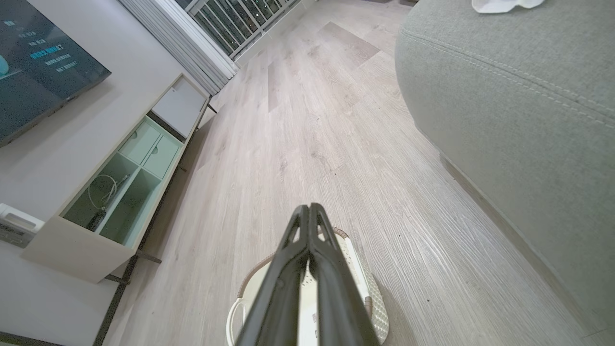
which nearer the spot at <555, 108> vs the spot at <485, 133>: the spot at <555, 108>
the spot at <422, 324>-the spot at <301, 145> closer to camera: the spot at <422, 324>
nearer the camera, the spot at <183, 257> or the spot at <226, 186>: the spot at <183, 257>
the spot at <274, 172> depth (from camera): 1125 mm
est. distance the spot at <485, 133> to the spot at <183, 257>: 1311 mm
